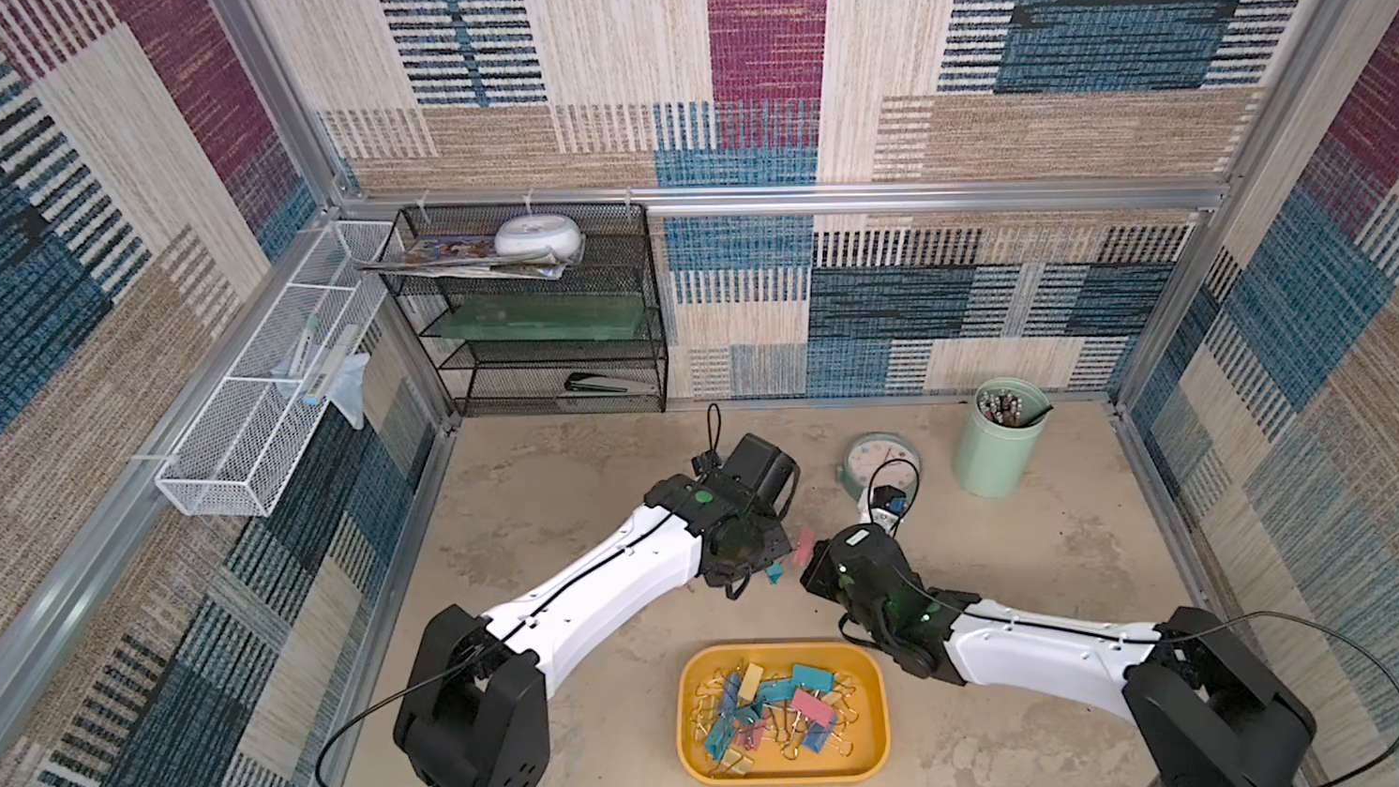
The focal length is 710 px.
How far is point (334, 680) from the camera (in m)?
0.94
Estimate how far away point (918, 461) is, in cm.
110.2
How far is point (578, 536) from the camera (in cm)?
106.1
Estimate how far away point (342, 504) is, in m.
0.97
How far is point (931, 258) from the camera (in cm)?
106.2
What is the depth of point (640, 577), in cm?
54.7
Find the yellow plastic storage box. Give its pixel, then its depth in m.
(750, 715), 0.837 m
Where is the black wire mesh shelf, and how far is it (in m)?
(531, 306), 1.091 m
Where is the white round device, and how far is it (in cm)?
(536, 234), 90.9 cm
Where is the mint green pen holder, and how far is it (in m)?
(994, 460), 1.053 m
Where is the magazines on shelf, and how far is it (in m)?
(434, 256), 0.928 m
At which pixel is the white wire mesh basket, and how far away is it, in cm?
(236, 458), 71.2 cm
